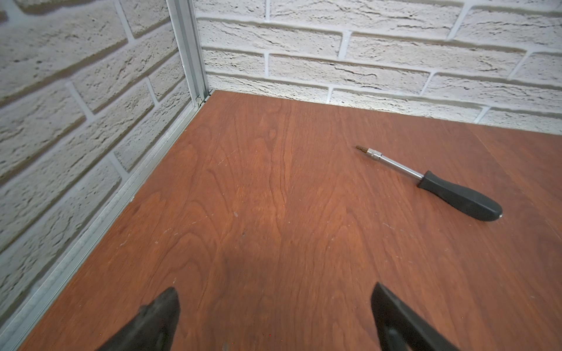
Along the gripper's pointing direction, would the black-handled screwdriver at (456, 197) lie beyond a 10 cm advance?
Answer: yes
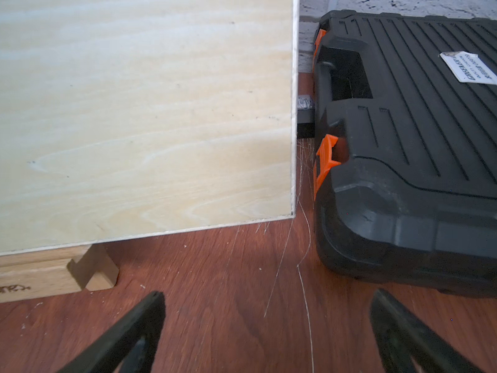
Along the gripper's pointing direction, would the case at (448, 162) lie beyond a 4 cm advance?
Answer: yes
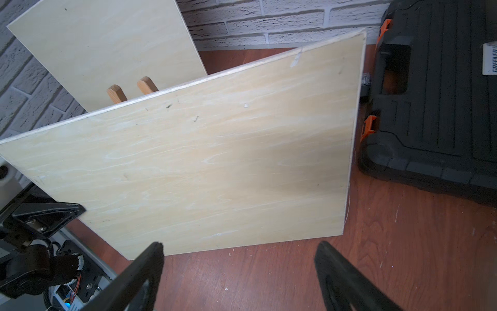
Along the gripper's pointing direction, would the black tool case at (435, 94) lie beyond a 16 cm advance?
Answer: yes
